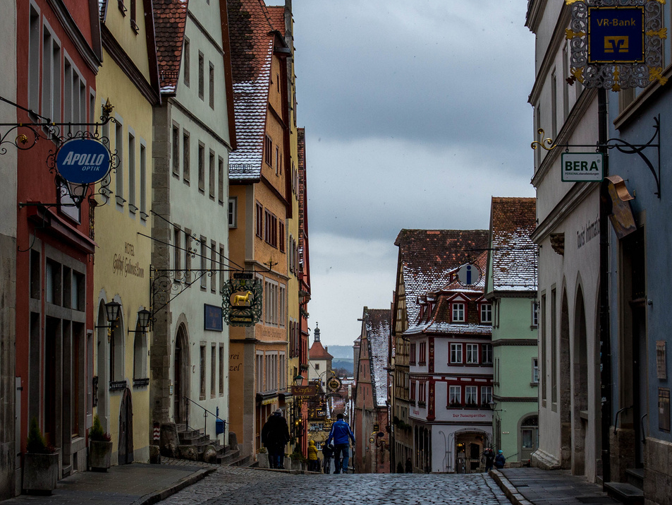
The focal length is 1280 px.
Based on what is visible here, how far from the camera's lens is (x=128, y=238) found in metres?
27.8

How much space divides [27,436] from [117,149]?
9841mm

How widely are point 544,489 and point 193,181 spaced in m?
19.0

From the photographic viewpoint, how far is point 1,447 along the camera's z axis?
54.2 ft

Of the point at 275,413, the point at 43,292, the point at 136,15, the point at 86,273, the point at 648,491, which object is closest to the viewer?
the point at 648,491

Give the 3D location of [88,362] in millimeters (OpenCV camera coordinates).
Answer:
(-4562, 2028, 23547)

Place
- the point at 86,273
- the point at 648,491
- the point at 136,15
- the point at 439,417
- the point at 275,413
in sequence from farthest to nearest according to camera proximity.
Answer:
the point at 439,417 > the point at 275,413 > the point at 136,15 > the point at 86,273 > the point at 648,491

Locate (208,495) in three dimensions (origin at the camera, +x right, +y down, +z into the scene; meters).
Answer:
(-2.01, 3.82, 20.08)

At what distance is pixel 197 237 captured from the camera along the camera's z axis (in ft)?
118

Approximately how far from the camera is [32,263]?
62.1 feet

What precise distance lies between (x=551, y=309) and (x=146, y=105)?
414 inches

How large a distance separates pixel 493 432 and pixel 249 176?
68.3 feet

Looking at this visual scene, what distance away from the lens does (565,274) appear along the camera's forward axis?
25.3 meters

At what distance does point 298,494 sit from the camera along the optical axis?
66.2ft

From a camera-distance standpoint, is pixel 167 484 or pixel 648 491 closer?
pixel 648 491

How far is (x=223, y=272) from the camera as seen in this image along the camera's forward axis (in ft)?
133

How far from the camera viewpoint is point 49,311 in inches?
789

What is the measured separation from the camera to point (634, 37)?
44.2 feet

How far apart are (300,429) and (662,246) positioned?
159ft

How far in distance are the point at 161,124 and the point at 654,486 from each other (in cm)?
1935

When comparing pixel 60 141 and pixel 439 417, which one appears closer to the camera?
pixel 60 141

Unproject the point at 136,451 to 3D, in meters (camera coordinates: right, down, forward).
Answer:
(-4.43, 4.41, 28.30)

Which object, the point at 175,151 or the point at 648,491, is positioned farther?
the point at 175,151
